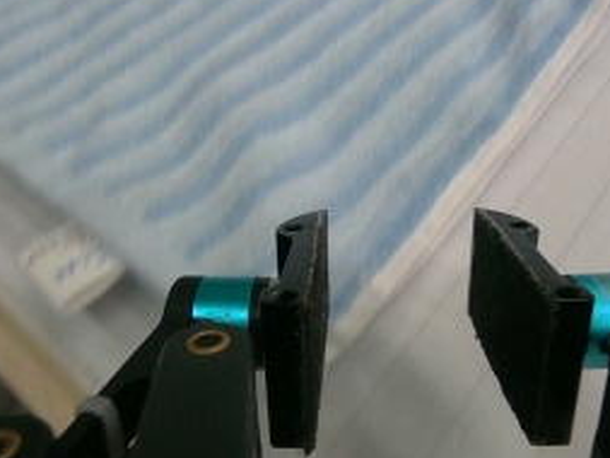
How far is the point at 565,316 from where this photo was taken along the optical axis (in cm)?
6.6

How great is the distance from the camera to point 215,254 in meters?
0.157

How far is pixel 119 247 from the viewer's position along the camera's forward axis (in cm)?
16.3

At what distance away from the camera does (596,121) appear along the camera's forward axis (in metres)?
0.173

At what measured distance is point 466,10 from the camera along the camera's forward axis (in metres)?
0.215

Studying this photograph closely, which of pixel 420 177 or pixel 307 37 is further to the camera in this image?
pixel 307 37

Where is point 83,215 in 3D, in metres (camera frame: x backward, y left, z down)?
(-0.173, 0.070, -0.004)

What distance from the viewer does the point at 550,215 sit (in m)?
0.153

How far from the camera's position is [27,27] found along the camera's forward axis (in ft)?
0.800

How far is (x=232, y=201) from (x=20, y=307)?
0.067 meters

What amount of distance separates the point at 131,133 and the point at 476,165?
0.121 m

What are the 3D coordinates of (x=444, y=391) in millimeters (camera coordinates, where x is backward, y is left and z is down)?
(-125, -34, 40)

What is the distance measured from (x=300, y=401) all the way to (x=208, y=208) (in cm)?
10.4

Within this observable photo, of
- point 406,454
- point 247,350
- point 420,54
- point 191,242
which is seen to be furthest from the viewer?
point 420,54

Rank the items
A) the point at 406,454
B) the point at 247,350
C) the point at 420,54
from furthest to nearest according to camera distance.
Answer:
the point at 420,54 > the point at 406,454 > the point at 247,350

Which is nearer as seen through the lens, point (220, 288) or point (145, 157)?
point (220, 288)

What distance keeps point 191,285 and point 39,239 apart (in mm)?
107

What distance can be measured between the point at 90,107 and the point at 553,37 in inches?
7.14

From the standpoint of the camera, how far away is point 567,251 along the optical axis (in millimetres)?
145

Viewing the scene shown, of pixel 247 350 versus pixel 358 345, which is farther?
pixel 358 345

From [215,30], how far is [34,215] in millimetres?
106

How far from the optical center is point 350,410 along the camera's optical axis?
0.412 feet

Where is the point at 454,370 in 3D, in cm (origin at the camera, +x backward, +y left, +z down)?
(-12.8, -3.7, 3.5)
